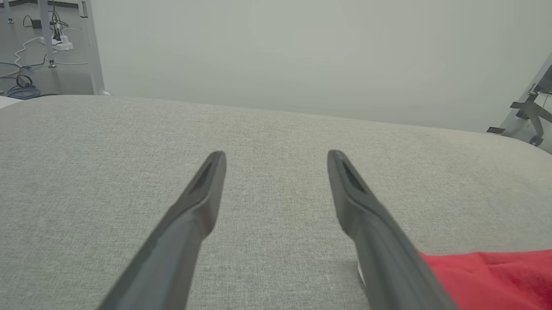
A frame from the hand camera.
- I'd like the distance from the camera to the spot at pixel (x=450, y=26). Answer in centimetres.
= 61.6
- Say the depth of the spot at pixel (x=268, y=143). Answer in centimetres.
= 35.2
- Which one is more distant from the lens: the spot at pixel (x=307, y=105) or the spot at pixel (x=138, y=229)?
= spot at pixel (x=307, y=105)
